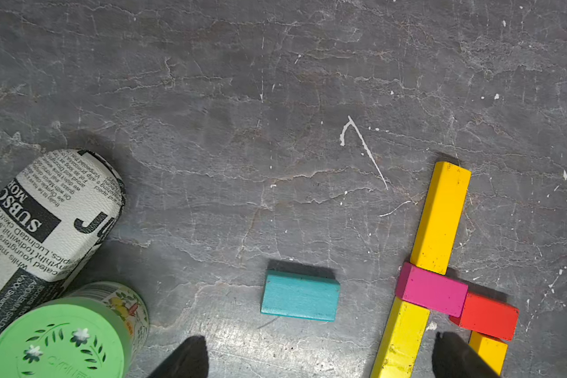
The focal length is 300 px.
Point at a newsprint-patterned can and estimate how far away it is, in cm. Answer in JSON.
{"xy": [9, 255], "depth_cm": 17.5}
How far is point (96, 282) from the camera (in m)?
0.212
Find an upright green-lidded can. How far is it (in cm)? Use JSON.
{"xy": [56, 363], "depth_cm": 17.1}
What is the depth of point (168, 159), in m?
0.230
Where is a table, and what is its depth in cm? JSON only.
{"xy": [311, 67], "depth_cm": 25.5}
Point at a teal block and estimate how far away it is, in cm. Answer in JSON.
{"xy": [300, 295], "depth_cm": 23.6}
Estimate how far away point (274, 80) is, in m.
0.249
